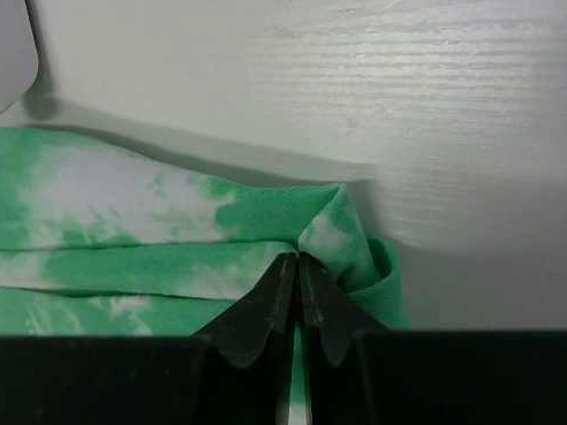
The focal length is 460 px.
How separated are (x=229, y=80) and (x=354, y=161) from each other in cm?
5.3

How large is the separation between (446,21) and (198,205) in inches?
3.50

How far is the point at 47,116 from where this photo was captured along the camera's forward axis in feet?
0.71

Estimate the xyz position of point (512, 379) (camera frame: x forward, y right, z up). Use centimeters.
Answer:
(3.1, 1.6, -1.2)

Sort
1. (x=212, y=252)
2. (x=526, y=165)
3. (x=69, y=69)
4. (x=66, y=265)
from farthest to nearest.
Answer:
(x=69, y=69), (x=66, y=265), (x=212, y=252), (x=526, y=165)

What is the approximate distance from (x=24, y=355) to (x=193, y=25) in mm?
147

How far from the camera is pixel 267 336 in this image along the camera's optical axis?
8.0cm

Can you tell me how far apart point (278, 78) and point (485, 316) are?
9.6 cm

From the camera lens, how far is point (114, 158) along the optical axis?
16.3cm

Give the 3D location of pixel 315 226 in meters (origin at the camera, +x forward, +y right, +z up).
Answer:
(0.127, 0.009, -0.004)

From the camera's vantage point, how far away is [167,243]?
0.512ft

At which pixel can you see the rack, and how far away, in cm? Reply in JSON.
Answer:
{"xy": [2, 42], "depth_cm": 19.7}

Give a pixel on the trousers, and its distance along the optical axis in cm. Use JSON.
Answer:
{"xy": [105, 212], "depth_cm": 15.8}

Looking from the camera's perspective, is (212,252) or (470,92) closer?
(470,92)

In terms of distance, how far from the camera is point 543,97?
0.11 meters

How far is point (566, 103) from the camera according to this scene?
106mm

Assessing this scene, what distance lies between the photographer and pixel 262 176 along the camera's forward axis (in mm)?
159

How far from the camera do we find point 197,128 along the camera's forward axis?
0.17m

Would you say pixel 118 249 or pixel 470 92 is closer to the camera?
pixel 470 92
